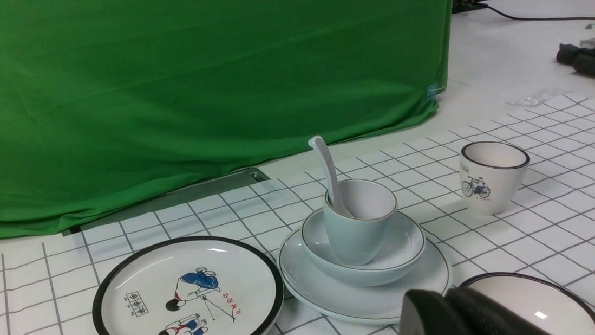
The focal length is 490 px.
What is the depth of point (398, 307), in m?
0.483
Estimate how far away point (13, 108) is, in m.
0.585
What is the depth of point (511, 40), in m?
1.323
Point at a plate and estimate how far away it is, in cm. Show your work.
Position in the image: (187, 305)
Opposite edges: (96, 330), (279, 277)
Size in the image = √((279 − 96)² + (330 − 277)²) = 191 px
True size ≈ 18.5 cm
Depth = focal length × true size / size in the image = 490 × 18.5 / 191 = 47.5 cm
